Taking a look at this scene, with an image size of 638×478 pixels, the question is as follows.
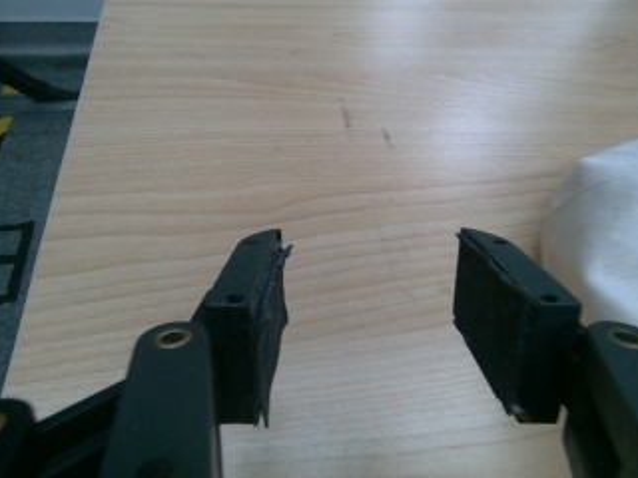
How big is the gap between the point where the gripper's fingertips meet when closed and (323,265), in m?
0.081

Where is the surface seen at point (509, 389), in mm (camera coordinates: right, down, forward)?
(34, 27, 77)

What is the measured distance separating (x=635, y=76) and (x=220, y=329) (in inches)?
14.83

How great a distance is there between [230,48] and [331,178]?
13.6 cm

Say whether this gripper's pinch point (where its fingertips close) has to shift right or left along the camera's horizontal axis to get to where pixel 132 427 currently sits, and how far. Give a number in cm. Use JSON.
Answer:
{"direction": "left", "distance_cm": 2.9}

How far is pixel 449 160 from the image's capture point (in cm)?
23.8

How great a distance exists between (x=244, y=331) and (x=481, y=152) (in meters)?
0.212

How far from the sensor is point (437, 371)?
16.1cm

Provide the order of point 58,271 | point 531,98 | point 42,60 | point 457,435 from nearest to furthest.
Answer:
point 457,435 < point 58,271 < point 531,98 < point 42,60

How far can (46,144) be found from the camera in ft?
3.557

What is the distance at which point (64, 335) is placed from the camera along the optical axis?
6.21 inches

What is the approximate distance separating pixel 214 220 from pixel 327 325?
0.072 meters

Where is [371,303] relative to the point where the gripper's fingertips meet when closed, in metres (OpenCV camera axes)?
(0.015, 0.031, 0.069)

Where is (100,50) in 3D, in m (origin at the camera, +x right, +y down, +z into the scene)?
(-0.139, -0.120, 0.275)

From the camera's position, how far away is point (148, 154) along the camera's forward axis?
0.220 metres

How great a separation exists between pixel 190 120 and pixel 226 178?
1.98 inches

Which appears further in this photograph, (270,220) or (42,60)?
(42,60)

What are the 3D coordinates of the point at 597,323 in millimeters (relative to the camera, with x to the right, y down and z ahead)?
(45, 14, 69)

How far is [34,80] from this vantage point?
3.705ft

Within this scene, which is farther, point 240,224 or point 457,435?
point 240,224

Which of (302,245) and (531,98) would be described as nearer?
(302,245)

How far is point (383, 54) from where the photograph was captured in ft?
0.994

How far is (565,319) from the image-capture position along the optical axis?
0.230ft

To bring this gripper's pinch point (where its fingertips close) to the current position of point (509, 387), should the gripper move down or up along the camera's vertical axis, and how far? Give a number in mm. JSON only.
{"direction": "down", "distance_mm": 31}

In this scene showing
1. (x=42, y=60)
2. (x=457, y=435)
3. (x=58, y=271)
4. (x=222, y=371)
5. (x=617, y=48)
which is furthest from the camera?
(x=42, y=60)

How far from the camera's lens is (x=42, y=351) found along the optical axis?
15.3 cm

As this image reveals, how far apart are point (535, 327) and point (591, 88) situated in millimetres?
303
